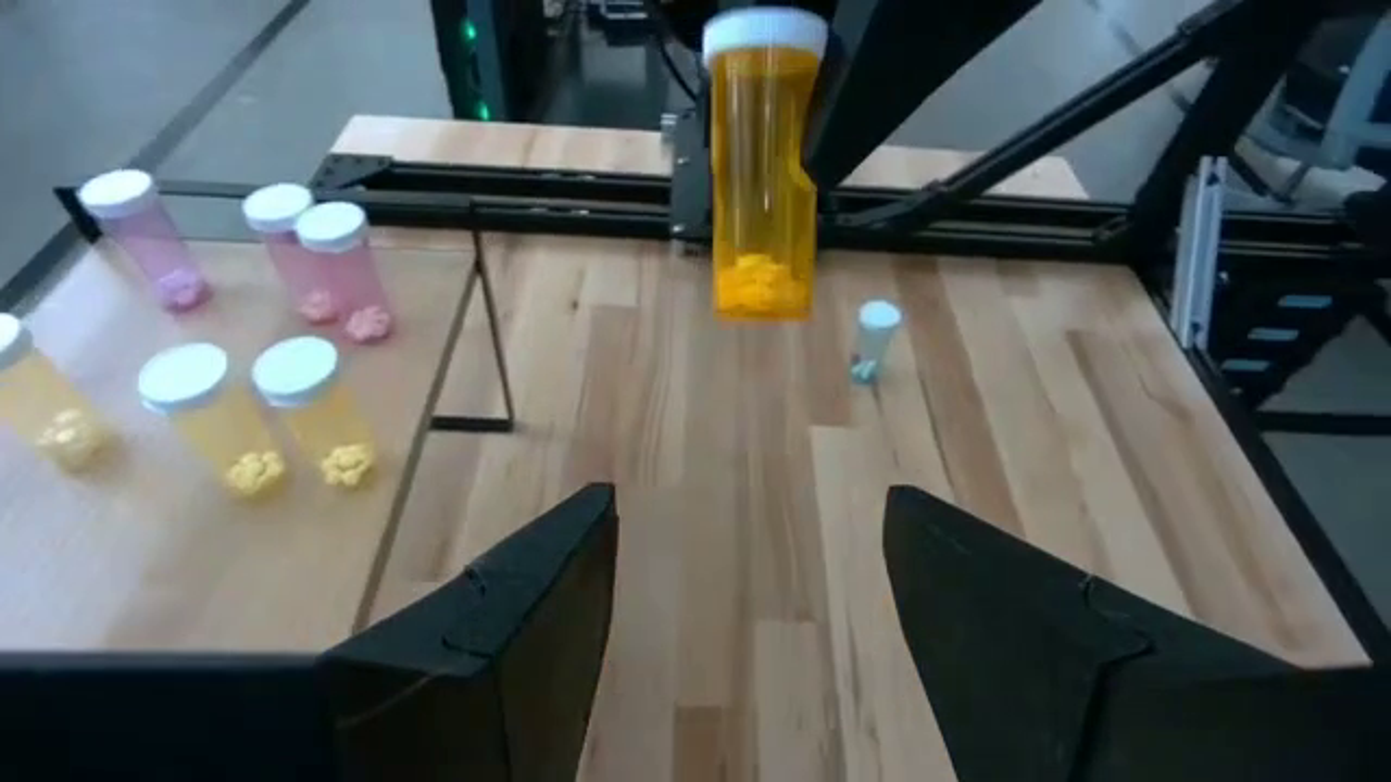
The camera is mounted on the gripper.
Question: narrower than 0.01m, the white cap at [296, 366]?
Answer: Nope.

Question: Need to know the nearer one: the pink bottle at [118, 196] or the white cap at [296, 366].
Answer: The white cap.

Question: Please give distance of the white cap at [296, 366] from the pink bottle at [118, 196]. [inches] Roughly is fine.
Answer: 6in.

